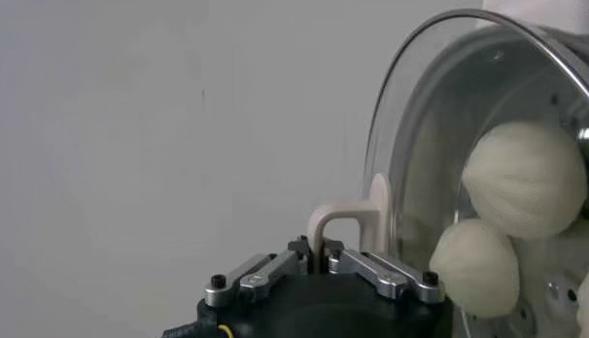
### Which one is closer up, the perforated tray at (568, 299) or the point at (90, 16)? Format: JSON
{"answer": "perforated tray at (568, 299)"}

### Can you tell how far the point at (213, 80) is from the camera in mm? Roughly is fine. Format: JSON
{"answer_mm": 495}

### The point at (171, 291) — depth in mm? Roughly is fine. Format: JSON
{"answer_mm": 527}

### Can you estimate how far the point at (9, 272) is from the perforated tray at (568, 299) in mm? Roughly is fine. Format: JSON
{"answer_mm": 746}

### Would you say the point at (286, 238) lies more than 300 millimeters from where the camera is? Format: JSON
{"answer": true}

